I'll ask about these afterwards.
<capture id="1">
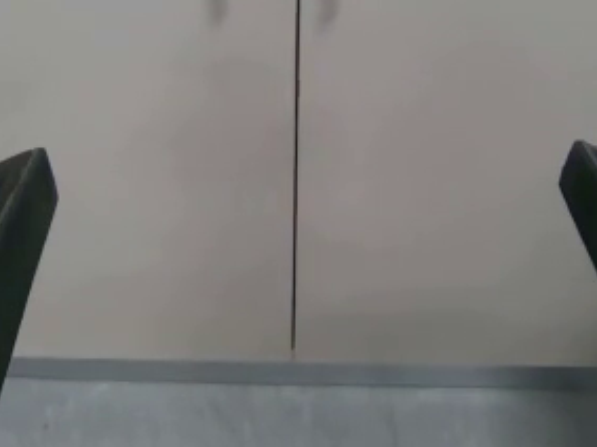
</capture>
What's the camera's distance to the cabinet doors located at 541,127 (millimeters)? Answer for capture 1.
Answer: Approximately 530 mm.
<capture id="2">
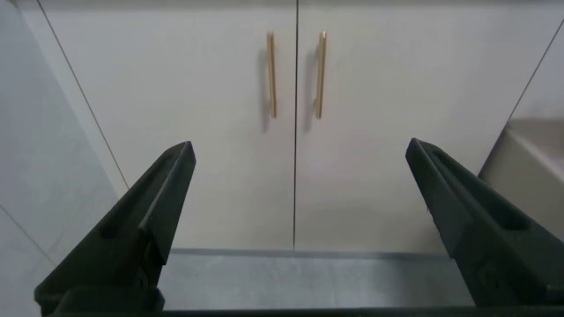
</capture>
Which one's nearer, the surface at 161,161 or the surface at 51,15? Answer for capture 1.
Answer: Should be the surface at 51,15.
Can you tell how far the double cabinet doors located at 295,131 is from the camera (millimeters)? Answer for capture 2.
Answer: Looks like 526 mm.
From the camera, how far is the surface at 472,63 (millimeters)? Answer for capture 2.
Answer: Depth: 431 mm.
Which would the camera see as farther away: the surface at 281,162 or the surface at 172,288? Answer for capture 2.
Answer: the surface at 172,288
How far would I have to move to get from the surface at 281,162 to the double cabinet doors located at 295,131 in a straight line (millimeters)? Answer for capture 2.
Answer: Roughly 75 mm in a straight line.
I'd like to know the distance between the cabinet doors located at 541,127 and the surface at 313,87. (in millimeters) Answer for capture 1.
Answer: Estimated: 176 mm.
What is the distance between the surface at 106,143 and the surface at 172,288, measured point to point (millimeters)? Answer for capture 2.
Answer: Looks like 456 mm.
